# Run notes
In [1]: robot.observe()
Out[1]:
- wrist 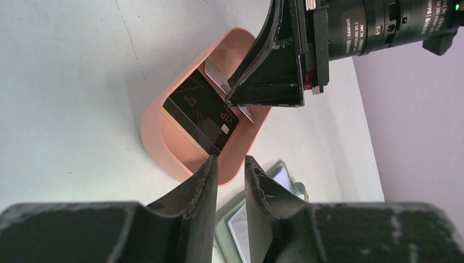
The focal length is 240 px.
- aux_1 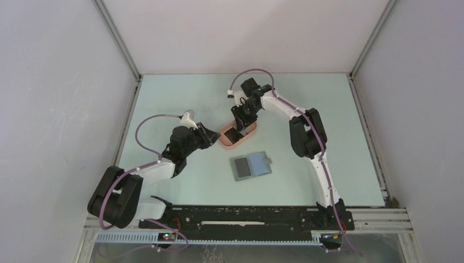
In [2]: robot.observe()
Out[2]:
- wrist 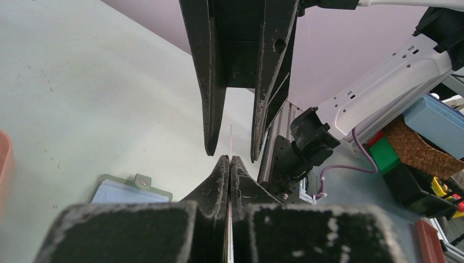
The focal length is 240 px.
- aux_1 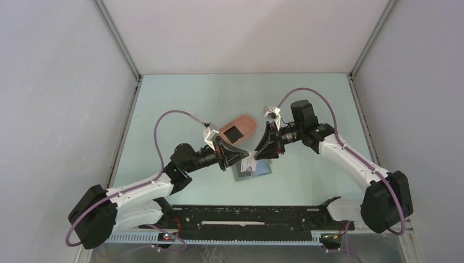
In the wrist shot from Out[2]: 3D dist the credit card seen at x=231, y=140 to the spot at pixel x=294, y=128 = 14 cm
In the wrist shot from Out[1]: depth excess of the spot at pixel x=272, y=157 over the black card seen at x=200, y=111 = 8 cm
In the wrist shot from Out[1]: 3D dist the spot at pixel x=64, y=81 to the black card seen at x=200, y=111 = 12 cm
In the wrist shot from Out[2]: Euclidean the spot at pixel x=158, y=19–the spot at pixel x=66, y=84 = 40 cm
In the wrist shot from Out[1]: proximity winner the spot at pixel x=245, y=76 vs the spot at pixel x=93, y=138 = The spot at pixel x=93, y=138
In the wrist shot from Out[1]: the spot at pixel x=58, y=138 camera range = 17 cm
